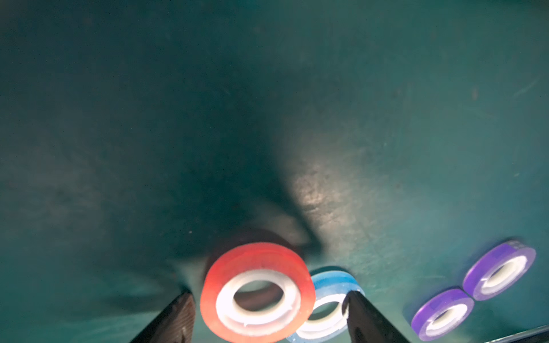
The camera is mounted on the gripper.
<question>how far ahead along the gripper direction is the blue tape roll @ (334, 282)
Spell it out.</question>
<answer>one centimetre</answer>
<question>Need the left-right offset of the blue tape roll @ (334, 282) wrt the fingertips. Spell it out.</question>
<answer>four centimetres right</answer>
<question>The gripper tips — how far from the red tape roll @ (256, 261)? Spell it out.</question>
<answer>two centimetres</answer>
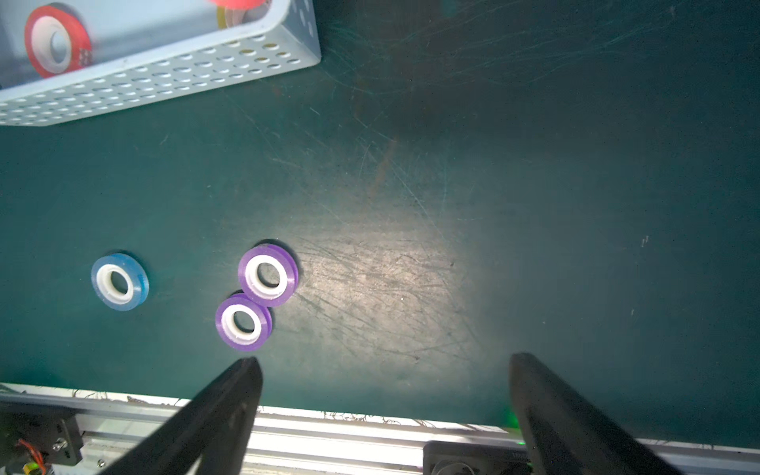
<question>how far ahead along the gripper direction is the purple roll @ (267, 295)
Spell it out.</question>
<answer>thirteen centimetres</answer>
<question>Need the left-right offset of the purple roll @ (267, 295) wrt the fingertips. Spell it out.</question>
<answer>ten centimetres left</answer>
